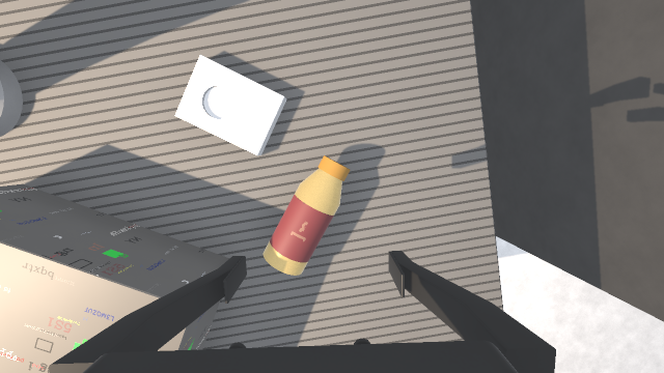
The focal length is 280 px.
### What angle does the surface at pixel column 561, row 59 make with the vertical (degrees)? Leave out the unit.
0

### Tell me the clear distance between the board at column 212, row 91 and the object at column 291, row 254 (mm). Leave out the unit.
52

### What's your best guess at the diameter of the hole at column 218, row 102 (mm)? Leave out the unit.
32

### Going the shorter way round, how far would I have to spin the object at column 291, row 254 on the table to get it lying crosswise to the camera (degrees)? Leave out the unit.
61

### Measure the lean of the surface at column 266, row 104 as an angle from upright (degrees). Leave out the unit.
90

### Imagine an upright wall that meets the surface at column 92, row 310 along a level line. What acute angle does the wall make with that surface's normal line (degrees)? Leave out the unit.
0

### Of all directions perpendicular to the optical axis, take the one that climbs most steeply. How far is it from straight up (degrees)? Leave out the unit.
83

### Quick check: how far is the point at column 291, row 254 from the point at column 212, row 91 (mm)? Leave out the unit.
178

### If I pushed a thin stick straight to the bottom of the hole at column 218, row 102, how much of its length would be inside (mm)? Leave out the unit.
4

